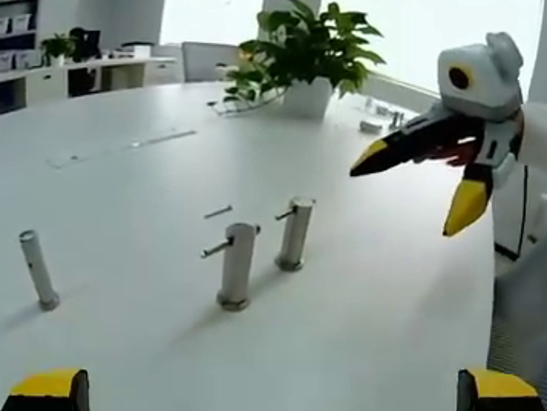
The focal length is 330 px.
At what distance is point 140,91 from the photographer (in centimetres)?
102.8

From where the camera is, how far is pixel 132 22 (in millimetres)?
4003

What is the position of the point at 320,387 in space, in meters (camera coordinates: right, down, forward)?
(0.031, 0.116, 0.184)

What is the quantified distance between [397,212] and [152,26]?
456.3 cm

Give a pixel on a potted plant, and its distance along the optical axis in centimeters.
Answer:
(308, 49), 80.9 centimeters

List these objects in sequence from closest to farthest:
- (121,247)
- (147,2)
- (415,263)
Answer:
(121,247) < (415,263) < (147,2)

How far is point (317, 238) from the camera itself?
13.57 inches

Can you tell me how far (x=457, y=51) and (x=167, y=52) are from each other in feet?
13.643

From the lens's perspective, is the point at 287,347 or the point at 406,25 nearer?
the point at 287,347

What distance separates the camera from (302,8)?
0.802 m

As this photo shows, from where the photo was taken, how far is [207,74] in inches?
65.51

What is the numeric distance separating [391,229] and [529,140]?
206 millimetres

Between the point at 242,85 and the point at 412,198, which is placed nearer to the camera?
the point at 412,198

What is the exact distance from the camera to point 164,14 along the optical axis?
3596 mm

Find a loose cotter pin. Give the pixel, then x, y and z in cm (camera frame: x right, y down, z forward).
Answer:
[218,212], at (-6.1, 0.7, 35.7)

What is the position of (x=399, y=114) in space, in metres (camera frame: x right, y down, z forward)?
(0.437, -0.324, 1.047)

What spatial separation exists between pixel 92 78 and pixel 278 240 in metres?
3.883

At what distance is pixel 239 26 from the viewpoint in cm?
302.1

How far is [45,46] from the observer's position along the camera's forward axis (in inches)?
91.64
